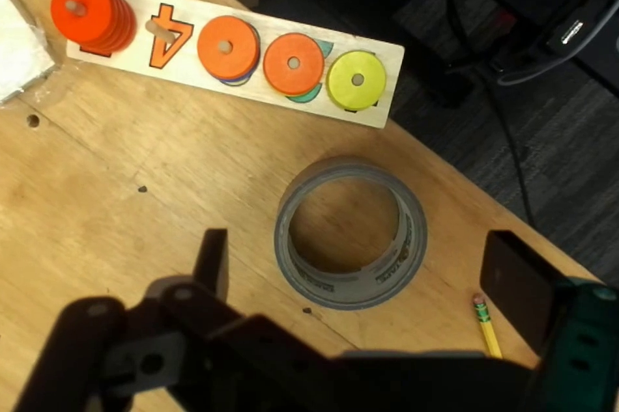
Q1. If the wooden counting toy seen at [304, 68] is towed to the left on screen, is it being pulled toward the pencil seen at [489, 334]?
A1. no

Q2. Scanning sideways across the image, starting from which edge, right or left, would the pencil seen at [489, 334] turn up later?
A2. left

